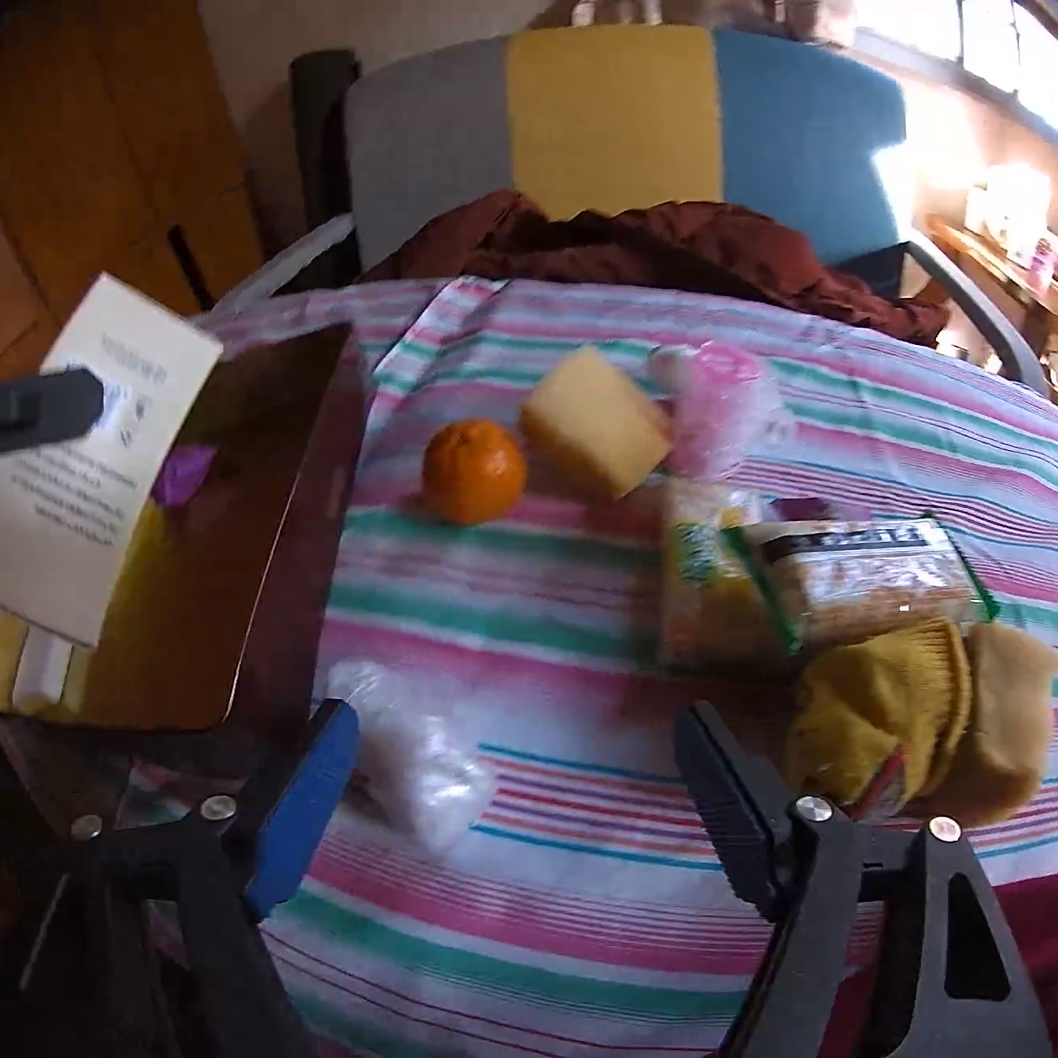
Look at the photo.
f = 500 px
Can I get the width of the orange at column 475, row 468?
Measured across, the orange at column 475, row 468 comes to 4.7 cm.
Report the depth value at the yellow cloth at column 891, row 692.
In camera coordinates, the yellow cloth at column 891, row 692 has a depth of 11.9 cm.
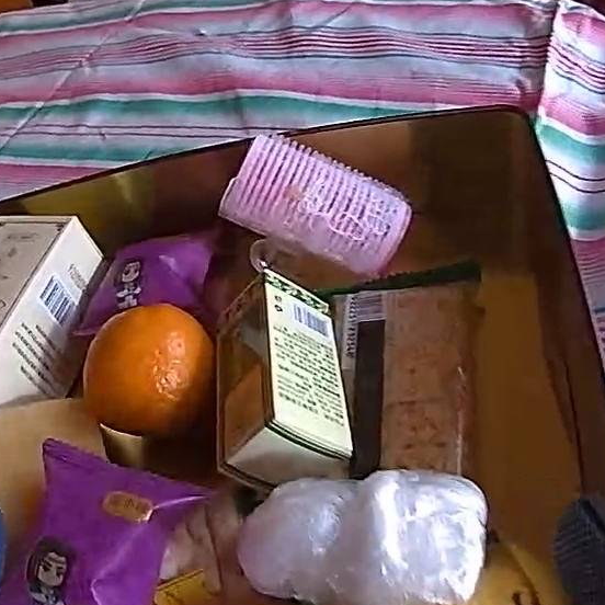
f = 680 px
Report the depth value at the orange at column 150, row 357.
In camera coordinates, the orange at column 150, row 357 has a depth of 22.9 cm.
